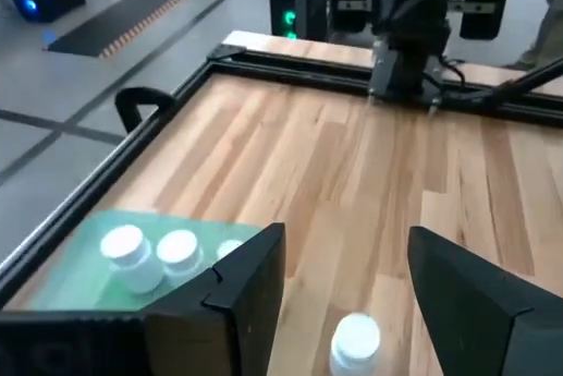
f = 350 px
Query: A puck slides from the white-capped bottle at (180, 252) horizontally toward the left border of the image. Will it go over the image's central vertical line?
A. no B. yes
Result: A.
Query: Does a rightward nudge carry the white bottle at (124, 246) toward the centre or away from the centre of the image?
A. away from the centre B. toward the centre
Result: B.
